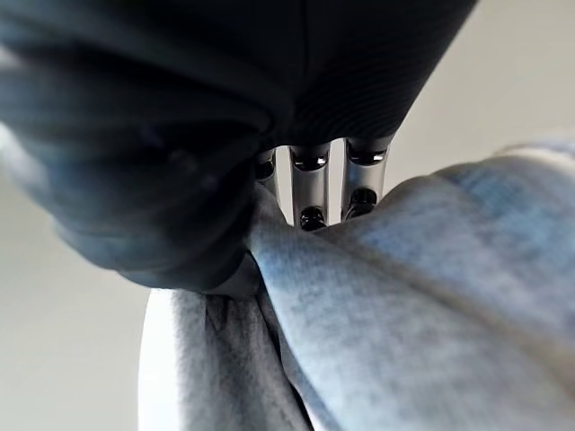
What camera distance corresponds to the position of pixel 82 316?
49.2cm

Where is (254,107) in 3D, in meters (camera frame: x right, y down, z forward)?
(-0.004, -0.026, 0.061)

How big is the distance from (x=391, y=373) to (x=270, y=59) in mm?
64

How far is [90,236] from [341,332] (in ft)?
0.195

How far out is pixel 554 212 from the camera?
6.1 cm

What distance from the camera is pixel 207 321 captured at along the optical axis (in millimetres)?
86

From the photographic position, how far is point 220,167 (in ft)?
0.210

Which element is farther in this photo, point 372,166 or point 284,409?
point 372,166

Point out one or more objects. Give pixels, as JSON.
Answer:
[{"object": "bunched cloth", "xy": [404, 297]}]

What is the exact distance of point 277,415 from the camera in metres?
0.078

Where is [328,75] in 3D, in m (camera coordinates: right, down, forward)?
(0.012, -0.033, 0.061)

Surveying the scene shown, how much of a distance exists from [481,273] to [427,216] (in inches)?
0.68

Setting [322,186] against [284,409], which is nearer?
[284,409]

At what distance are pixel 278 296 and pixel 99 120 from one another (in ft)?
0.178

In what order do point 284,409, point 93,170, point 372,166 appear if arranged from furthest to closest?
point 372,166
point 284,409
point 93,170

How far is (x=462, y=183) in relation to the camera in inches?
2.89

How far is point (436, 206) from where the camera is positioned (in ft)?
0.237

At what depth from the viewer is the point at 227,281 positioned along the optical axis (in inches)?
3.44
